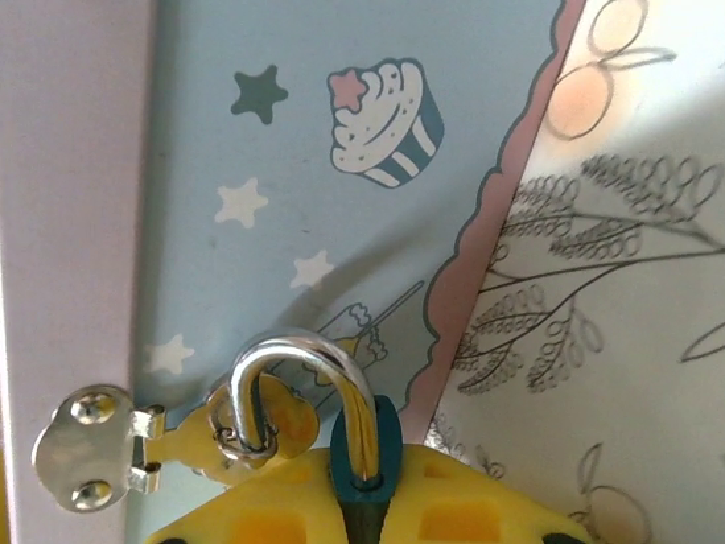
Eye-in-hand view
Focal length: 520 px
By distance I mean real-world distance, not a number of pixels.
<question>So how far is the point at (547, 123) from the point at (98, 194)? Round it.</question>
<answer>~7 cm</answer>
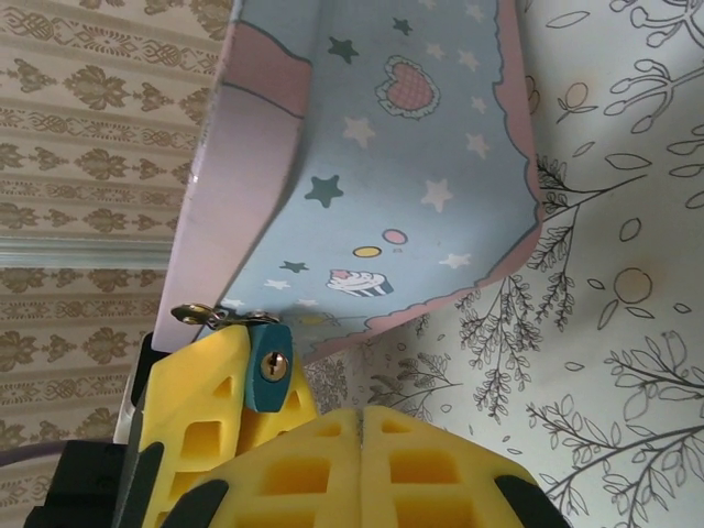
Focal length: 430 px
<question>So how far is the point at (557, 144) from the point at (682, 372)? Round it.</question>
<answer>~7 cm</answer>
